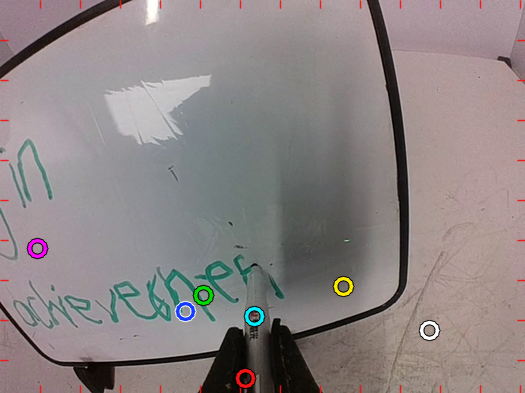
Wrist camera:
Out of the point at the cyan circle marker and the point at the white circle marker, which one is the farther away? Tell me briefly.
Looks like the point at the white circle marker.
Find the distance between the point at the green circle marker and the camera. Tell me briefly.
Approximately 152 mm.
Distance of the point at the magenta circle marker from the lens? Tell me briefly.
136 mm or so.
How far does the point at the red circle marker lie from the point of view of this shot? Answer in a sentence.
The camera is 69 mm from the point at the red circle marker.
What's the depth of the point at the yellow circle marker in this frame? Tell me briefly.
About 155 mm from the camera.
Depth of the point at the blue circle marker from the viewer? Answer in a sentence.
Its depth is about 157 mm.
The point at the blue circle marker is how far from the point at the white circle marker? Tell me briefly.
Roughly 176 mm in a straight line.
